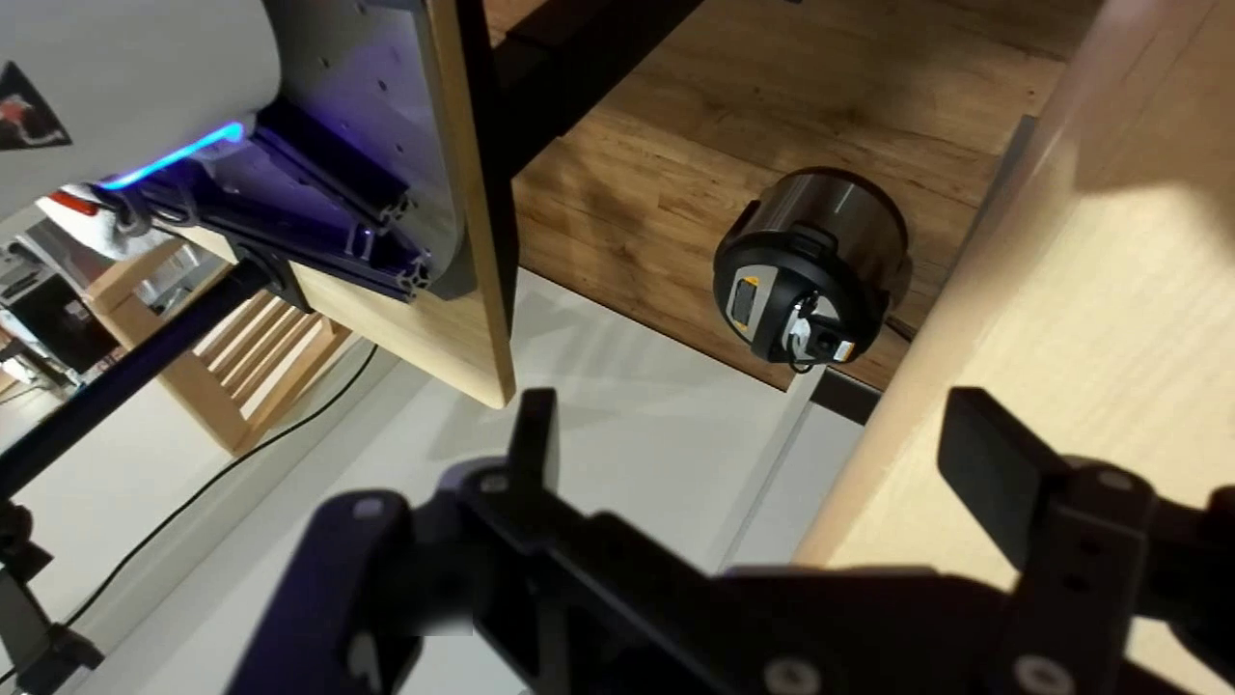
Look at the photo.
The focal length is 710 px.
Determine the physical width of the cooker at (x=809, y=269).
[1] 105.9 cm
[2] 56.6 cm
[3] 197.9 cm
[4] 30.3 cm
4
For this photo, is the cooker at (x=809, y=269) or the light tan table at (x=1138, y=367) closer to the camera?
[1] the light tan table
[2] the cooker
1
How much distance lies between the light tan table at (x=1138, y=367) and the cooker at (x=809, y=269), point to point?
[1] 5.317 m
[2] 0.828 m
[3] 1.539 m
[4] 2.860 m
2
